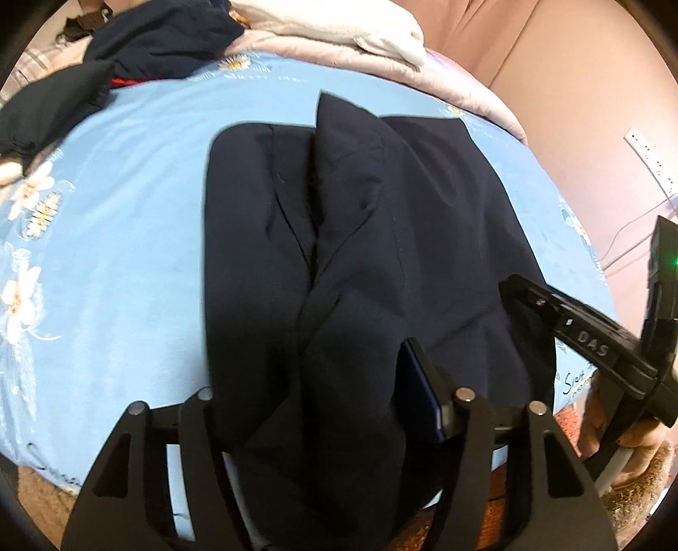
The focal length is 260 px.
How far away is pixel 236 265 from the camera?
0.433 ft

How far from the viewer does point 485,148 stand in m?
0.482

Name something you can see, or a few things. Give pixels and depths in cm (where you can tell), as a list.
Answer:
- large dark navy garment (360, 254)
- blue flowered bedspread (127, 254): 16.4 cm
- socket strip (648, 153)

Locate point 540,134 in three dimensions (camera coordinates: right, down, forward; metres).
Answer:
(1.023, -0.726, 0.871)

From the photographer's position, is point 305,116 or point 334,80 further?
point 334,80

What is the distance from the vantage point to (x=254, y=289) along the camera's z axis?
126mm

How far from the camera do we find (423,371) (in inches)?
3.26

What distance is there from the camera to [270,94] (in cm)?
35.0

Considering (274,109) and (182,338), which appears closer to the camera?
(182,338)

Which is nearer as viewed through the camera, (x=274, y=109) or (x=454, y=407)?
(x=454, y=407)

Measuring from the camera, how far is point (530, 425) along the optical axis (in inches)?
2.00

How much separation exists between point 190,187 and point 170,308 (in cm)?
12.7

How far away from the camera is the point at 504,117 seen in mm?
630

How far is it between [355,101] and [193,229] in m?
0.387

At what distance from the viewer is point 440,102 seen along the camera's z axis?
57.8cm

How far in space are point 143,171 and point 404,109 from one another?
0.489 meters

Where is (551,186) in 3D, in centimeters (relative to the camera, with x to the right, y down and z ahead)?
(62.4, -26.9, 54.3)

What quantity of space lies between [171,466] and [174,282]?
13.2cm
